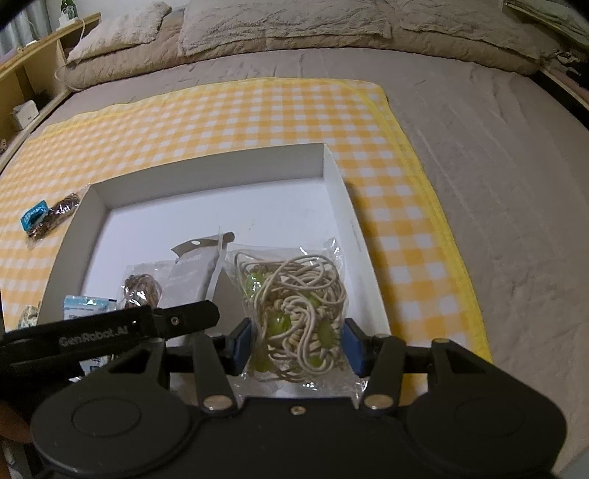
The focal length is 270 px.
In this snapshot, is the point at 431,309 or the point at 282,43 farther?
the point at 282,43

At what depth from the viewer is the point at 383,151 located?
36.8cm

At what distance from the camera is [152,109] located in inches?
18.87

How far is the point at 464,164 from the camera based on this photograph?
356mm

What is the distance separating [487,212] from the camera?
302 millimetres

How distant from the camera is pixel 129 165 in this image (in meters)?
0.38

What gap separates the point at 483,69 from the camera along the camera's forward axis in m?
0.65

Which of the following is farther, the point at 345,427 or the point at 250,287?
the point at 250,287

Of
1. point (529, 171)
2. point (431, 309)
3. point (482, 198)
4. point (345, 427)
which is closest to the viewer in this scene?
point (345, 427)

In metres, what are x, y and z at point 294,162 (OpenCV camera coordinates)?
(-0.008, -0.110, 0.310)

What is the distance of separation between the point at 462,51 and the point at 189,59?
3.119ft

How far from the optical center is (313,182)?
1.057 feet

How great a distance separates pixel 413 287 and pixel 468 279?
6.5 centimetres

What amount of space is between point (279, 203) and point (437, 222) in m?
0.18

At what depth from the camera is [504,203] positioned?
30.9 cm

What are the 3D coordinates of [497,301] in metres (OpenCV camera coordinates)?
(0.206, 0.048, 0.233)

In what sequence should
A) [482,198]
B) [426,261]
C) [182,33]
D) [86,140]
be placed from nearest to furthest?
[426,261], [482,198], [86,140], [182,33]

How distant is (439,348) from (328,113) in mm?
448

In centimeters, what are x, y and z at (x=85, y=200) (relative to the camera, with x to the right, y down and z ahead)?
(-27.7, -7.1, 26.6)

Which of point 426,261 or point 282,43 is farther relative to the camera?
point 282,43

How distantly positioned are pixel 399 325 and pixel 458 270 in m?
0.09

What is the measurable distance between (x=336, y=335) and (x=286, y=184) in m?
0.23

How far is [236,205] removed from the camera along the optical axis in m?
0.30
